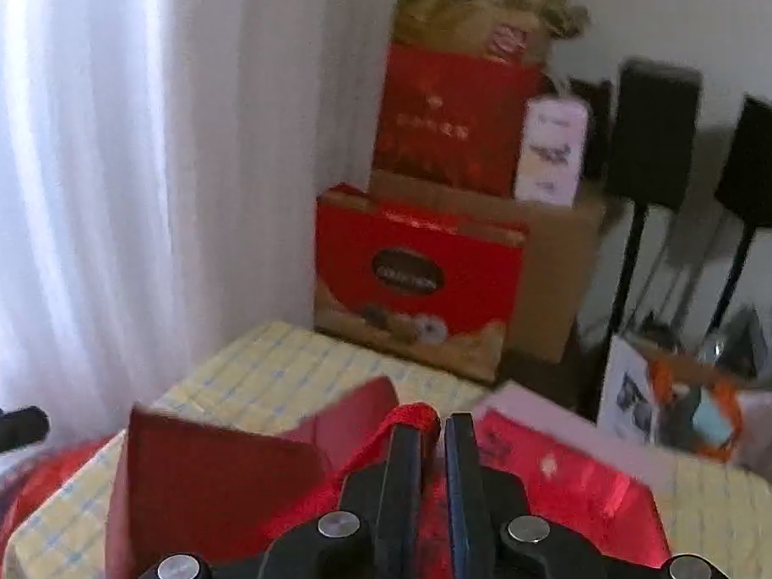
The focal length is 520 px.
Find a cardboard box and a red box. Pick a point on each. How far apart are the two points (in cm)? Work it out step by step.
Cardboard box: at (562, 236), depth ~ 76.9 cm
Red box: at (453, 115), depth ~ 75.4 cm
Offset across the image ~ 24.5 cm
Depth offset = 76.9 - 75.4 = 1.5 cm
Straight-line distance = sqrt(offset across the image**2 + depth offset**2) = sqrt(24.5**2 + 1.5**2) = 24.5 cm
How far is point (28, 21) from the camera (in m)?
0.312
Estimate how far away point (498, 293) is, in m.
0.744
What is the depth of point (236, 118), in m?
0.504
